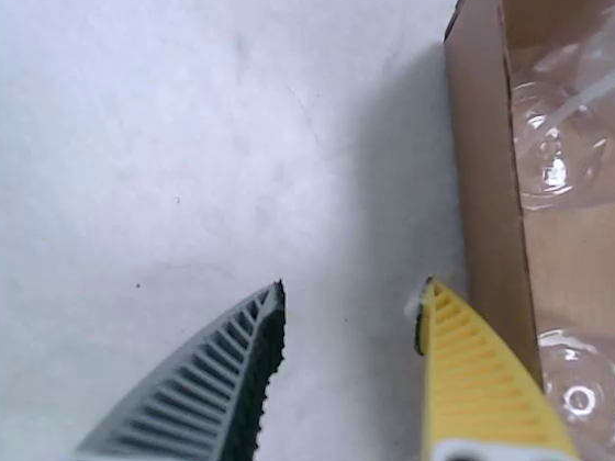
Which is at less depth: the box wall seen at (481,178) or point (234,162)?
Pretty sure it's the box wall seen at (481,178).
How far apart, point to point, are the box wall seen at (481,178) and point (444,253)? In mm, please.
Roughly 35 millimetres.
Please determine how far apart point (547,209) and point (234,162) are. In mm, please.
~98 millimetres
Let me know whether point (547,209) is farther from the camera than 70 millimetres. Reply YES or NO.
YES
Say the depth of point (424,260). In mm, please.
Somewhere near 159 millimetres.
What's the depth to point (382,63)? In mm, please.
Approximately 159 millimetres.
